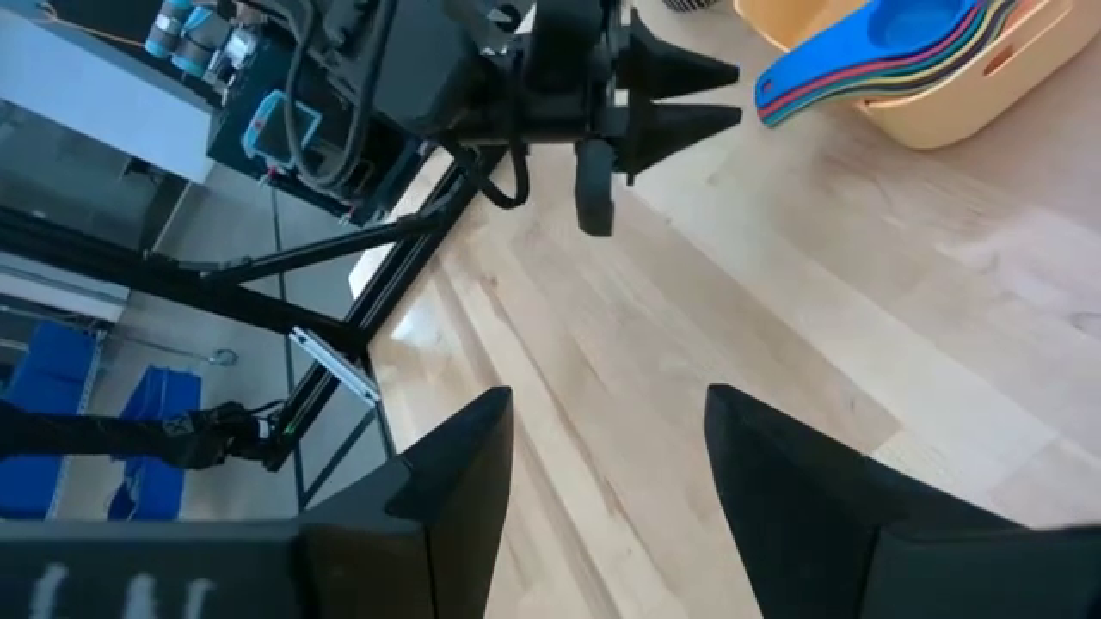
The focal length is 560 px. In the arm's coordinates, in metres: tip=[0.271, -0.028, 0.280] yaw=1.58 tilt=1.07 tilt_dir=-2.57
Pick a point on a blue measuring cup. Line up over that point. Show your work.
Blue measuring cup: at (897, 26)
Where the gripper would land: (955, 527)
Error right in the image ~ 0.064 m (measured in the arm's xy plane; from this camera angle, the point appears left of the landing spot)
Error up in the image ~ 0.236 m
Image right, in the arm's axes = (cos(yaw), sin(yaw)) = (cos(1.58), sin(1.58)) = (-0.009, 1.000)
Image up, in the arm's axes = (-sin(yaw), cos(yaw)) = (-1.000, -0.009)
Move = error right * image right + error up * image up = 0.064 * (-0.009, 1.000) + 0.236 * (-1.000, -0.009) = (-0.237, 0.062) m
Goal = tip + move = (0.271, -0.028) + (-0.237, 0.062) = (0.034, 0.034) m
Distance to move = sqrt((-0.237)**2 + 0.062**2) = 0.245 m
Lined up before moving (within 0.02 m)? 0.245 >= 0.02, so no
